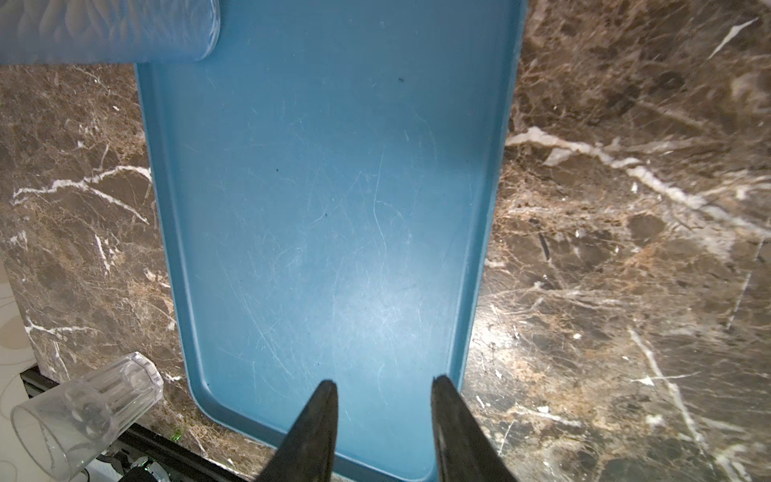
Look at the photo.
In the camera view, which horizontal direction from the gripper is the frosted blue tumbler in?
left
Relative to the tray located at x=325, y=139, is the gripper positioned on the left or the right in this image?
right
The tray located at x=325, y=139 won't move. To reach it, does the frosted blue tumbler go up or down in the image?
down
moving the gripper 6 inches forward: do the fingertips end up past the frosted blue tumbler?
yep
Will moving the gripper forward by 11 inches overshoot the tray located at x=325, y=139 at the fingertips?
yep
